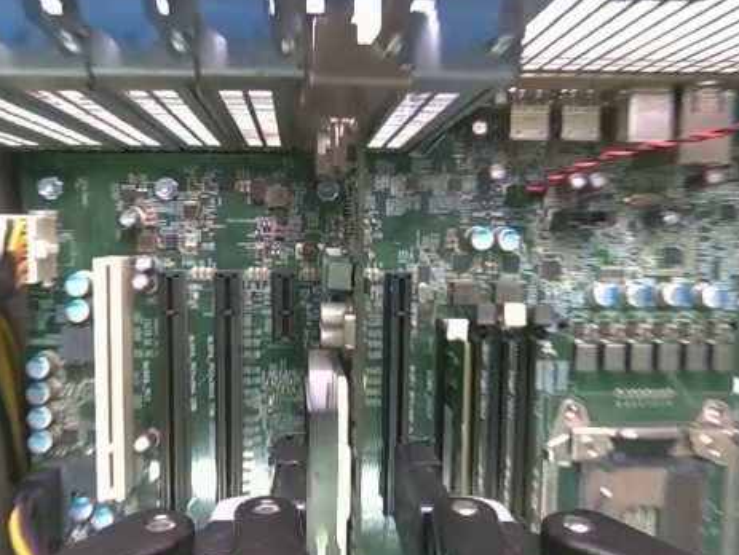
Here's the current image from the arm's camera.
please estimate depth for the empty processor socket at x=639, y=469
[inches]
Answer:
9.7 inches
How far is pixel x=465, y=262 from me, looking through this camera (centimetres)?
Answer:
23.6 centimetres
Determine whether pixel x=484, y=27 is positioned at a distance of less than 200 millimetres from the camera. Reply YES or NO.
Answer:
YES
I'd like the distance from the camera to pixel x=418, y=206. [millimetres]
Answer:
233 millimetres
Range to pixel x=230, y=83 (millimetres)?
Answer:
125 millimetres
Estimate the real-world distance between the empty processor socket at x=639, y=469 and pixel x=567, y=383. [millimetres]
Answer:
44 millimetres
